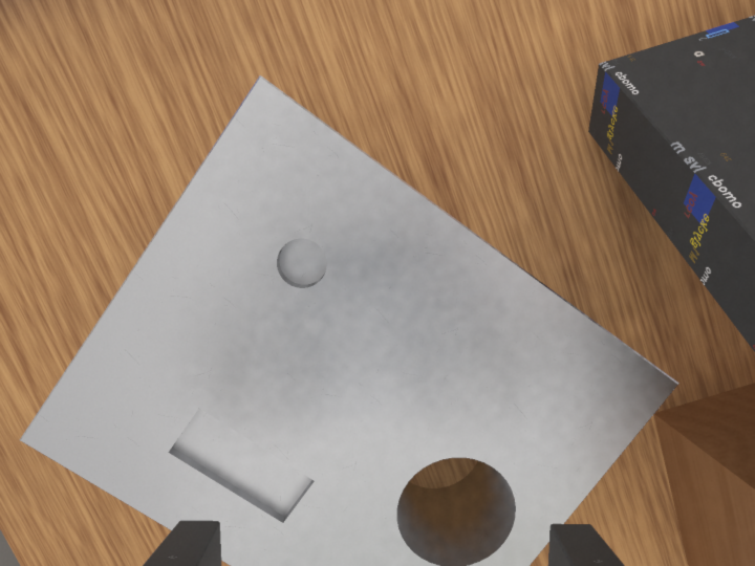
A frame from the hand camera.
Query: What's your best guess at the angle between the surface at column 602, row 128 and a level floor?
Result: 90 deg
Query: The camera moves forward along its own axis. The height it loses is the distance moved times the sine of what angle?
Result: 80 deg
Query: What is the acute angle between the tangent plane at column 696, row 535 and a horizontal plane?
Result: 90 deg
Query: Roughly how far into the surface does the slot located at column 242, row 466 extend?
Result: 0.004 m
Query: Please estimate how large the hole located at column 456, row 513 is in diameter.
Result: 0.039 m
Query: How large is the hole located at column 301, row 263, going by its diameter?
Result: 0.015 m
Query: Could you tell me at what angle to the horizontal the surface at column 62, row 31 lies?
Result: 0 deg
